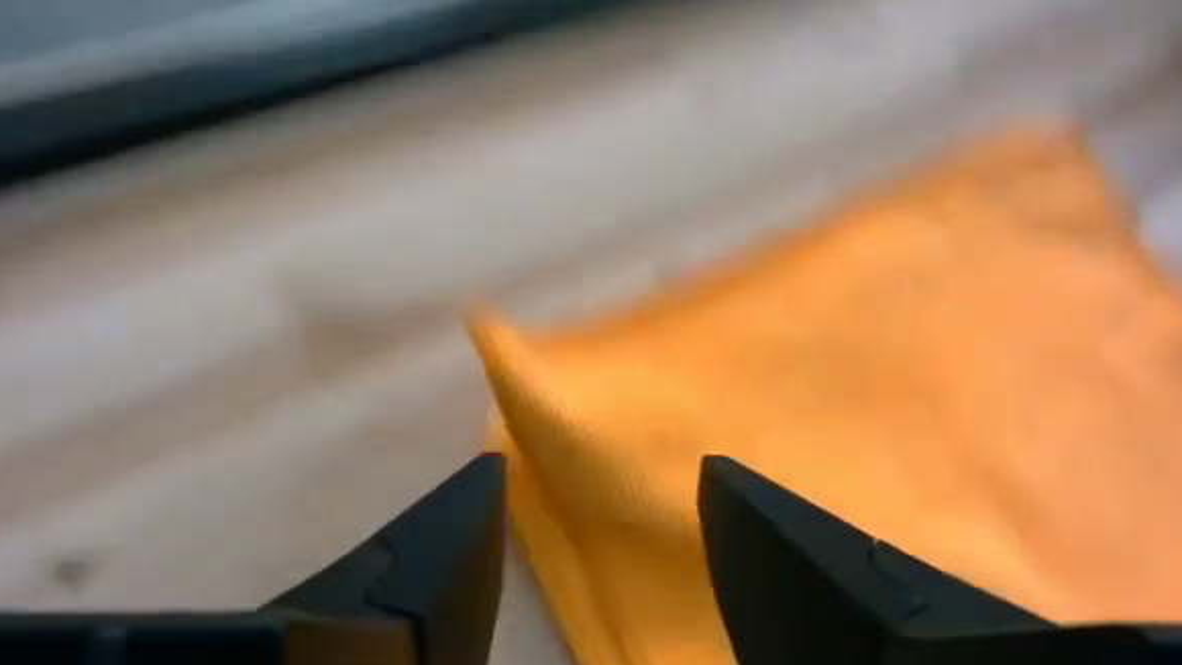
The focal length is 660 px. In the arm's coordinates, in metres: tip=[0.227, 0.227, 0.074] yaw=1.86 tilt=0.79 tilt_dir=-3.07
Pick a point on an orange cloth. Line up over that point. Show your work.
Orange cloth: pixel (938, 360)
Spot straight below the gripper: (526, 564)
Gap right in the image: about 0.159 m
Gap up in the image: about 0.079 m
Image right, in the arm's axes = (cos(yaw), sin(yaw)) = (cos(1.86), sin(1.86)) = (-0.285, 0.958)
Image up, in the arm's axes = (-sin(yaw), cos(yaw)) = (-0.958, -0.285)
Move = gap right * image right + gap up * image up = 0.159 * (-0.285, 0.958) + 0.079 * (-0.958, -0.285) = (-0.121, 0.130) m
Goal = tip + move = (0.227, 0.227) + (-0.121, 0.130) = (0.106, 0.357) m
Length of the move = sqrt((-0.121)^2 + 0.130^2) = 0.178 m
Lined up before moving (within 0.02 m)? 0.178 >= 0.02, so no
